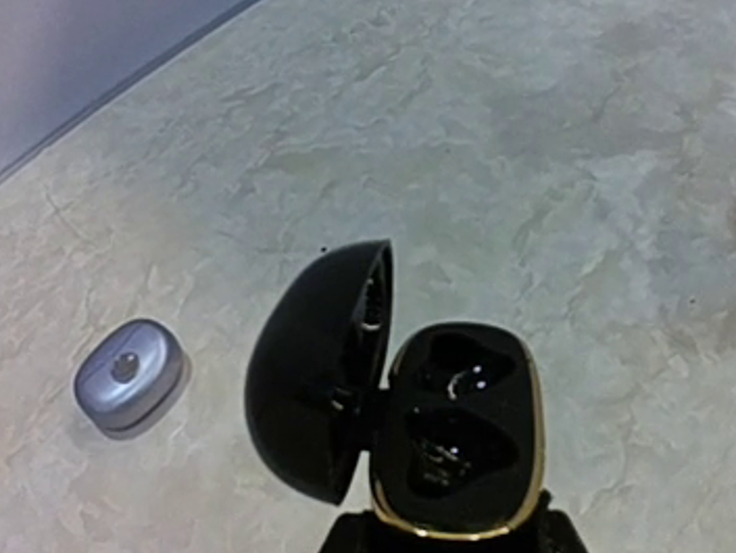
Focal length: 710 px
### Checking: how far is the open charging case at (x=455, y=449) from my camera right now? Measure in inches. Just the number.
3.7

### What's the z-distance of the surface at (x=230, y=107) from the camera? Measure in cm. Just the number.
52.6

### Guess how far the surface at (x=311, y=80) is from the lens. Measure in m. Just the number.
0.527

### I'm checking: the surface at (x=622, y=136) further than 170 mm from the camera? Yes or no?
Yes

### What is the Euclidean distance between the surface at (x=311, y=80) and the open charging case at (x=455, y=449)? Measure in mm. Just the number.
470

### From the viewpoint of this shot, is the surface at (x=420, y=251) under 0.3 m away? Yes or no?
No

